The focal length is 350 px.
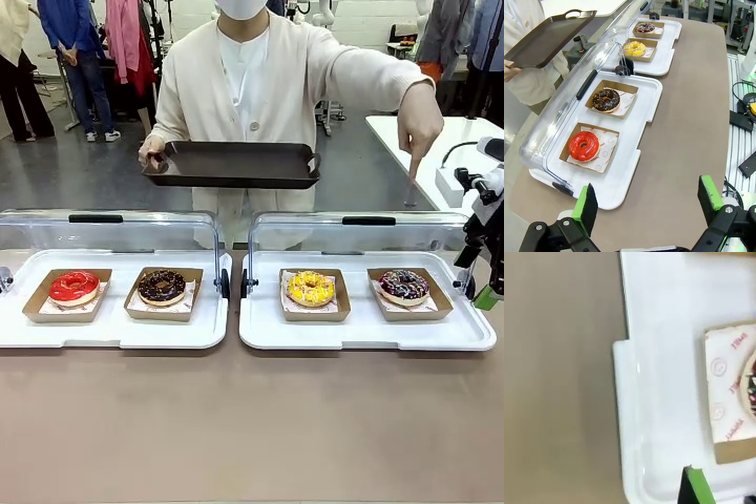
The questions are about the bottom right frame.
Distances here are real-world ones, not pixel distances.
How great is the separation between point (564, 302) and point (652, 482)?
7.75 inches

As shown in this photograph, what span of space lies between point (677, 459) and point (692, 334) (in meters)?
0.125

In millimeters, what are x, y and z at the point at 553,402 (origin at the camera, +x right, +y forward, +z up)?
(-73, 326, -23)

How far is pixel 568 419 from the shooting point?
0.331 meters

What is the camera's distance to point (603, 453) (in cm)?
34.1

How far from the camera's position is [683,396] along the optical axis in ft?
1.115

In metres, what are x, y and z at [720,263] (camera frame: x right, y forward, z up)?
(0.094, 0.331, 0.114)

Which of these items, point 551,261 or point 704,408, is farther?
point 704,408

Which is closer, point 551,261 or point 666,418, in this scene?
point 551,261

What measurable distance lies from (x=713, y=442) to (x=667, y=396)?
72 millimetres

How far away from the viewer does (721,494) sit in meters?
0.347

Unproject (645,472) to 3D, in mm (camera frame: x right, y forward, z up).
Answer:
(17, 335, -93)

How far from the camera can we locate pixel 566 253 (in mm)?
310

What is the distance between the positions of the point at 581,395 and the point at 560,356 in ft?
0.136

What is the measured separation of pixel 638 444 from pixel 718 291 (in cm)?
16.9

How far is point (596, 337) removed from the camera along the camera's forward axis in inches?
12.79

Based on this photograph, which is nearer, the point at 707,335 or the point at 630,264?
the point at 630,264

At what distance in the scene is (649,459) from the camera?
0.339 m

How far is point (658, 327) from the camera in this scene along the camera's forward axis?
1.073ft

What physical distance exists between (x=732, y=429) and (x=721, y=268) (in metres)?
0.164

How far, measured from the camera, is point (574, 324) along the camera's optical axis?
12.59 inches
